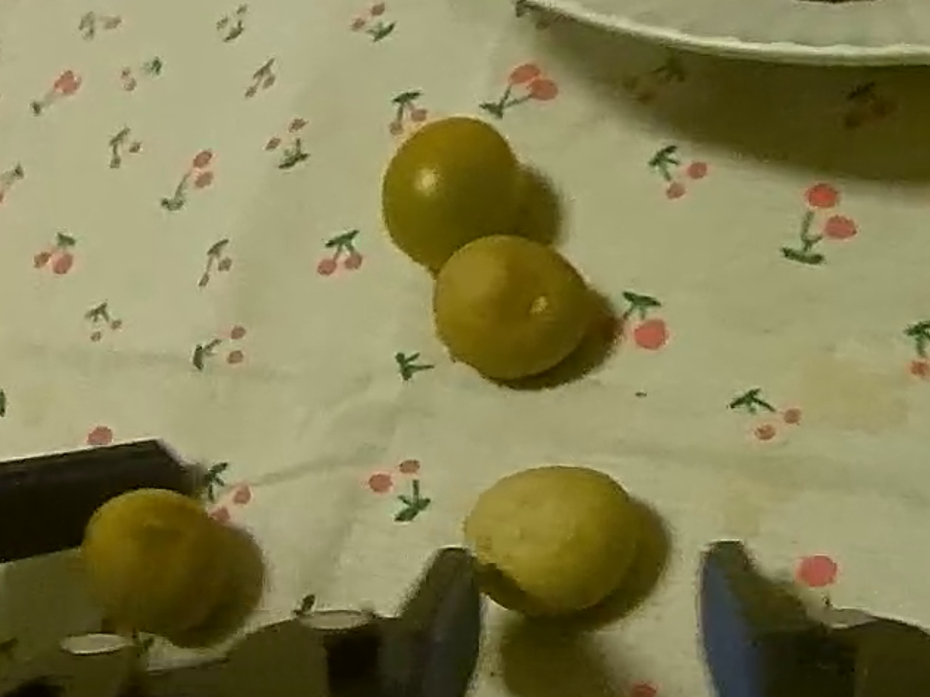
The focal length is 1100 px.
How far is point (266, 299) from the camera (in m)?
0.228
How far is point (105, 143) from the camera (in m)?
0.274
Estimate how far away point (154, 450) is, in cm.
19.4
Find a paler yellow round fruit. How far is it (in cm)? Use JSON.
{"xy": [557, 540], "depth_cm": 16.8}
